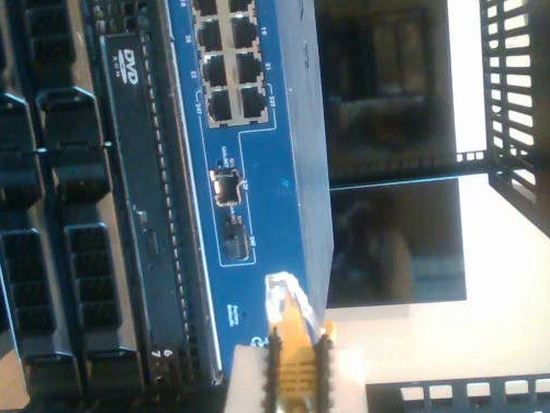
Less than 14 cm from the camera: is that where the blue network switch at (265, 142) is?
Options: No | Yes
No
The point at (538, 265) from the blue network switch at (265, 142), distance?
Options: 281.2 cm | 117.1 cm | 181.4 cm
281.2 cm
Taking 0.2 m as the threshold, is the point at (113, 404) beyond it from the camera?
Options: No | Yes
Yes
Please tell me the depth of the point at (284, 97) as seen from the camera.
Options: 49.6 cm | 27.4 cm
27.4 cm
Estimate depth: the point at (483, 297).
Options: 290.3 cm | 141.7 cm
290.3 cm
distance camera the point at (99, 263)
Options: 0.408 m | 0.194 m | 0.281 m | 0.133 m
0.281 m
